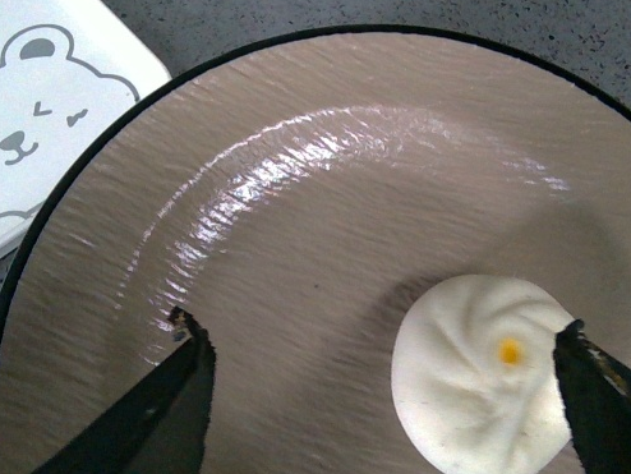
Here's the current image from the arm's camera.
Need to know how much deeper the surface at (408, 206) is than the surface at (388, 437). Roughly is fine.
28mm behind.
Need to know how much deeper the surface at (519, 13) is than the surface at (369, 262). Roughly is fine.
67mm behind.
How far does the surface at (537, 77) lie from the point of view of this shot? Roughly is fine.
About 169mm from the camera.
